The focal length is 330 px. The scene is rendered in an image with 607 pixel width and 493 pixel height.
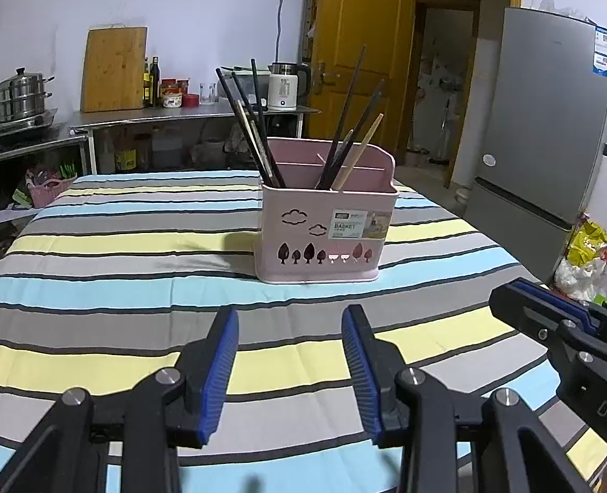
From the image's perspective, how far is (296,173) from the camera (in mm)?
345

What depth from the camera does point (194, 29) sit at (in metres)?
1.376

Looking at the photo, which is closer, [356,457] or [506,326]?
[356,457]

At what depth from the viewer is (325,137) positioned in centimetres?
181.5

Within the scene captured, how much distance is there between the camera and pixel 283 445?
0.647 ft

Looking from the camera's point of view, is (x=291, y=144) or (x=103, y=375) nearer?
(x=103, y=375)

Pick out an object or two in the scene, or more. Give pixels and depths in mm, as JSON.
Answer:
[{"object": "pink plastic basket", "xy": [325, 232], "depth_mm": 339}, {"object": "striped table", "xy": [108, 290], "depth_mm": 297}]

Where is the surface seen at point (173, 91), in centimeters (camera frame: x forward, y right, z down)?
(143.0, -66.0, -78.6)

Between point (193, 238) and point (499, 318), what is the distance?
0.363 m

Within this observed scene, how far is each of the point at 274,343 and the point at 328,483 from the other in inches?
5.30

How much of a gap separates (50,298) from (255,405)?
243 mm

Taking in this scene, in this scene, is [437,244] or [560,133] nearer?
[437,244]

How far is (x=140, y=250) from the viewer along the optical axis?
14.42 inches

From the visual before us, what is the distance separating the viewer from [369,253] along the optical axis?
14.43 inches

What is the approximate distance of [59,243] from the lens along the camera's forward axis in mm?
347

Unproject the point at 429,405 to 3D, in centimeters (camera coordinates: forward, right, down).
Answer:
(6.7, 3.0, 3.8)

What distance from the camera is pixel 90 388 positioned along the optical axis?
201mm

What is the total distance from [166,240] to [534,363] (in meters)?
0.464
